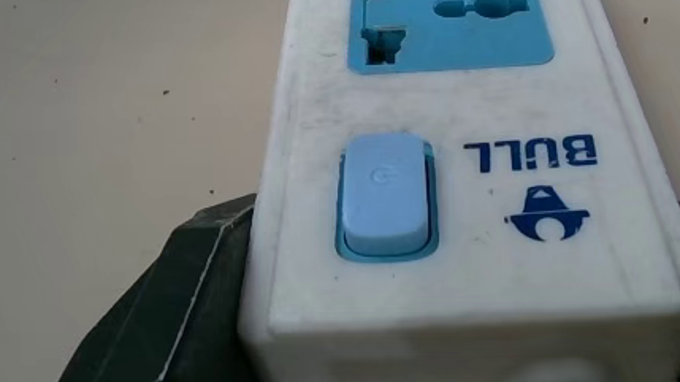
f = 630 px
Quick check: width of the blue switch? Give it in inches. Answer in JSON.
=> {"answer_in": 0.4}
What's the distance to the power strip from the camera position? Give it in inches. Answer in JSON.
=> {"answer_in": 2.9}
